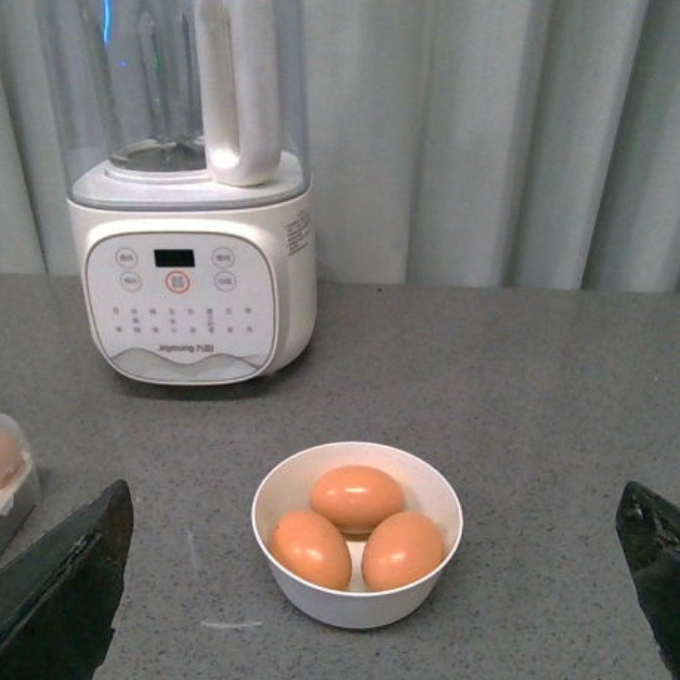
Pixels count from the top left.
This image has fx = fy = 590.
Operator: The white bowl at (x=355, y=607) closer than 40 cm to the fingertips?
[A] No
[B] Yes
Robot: B
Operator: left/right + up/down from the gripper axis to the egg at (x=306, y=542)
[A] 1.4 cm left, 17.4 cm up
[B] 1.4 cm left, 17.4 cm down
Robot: B
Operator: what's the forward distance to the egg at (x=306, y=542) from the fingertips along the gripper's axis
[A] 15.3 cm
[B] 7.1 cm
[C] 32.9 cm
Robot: A
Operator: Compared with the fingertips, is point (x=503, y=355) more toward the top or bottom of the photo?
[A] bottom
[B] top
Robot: B
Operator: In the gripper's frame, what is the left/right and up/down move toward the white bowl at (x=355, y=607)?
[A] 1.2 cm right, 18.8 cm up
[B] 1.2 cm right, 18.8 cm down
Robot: B
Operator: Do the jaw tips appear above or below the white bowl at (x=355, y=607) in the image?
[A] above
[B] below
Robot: A
